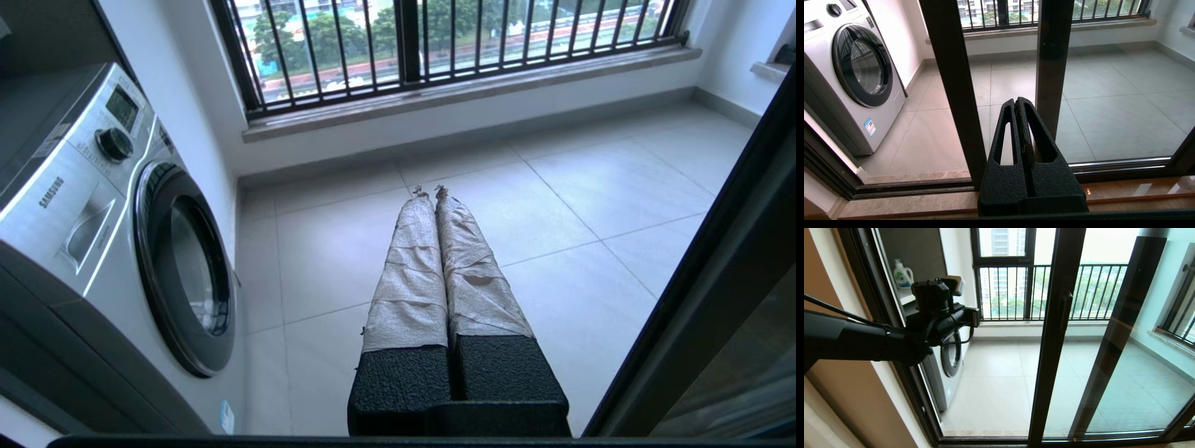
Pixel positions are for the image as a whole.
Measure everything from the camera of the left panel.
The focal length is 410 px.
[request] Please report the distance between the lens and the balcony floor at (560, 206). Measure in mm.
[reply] It's 1732 mm away.
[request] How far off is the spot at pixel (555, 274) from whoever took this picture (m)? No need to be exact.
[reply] It's about 1.47 m away.
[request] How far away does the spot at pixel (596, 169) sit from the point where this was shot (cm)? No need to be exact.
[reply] The depth is 188 cm.
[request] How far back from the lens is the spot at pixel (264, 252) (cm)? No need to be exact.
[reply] It's roughly 165 cm from the lens.
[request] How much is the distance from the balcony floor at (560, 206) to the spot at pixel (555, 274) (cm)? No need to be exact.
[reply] Approximately 39 cm.
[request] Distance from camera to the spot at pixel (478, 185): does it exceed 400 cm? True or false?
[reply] false
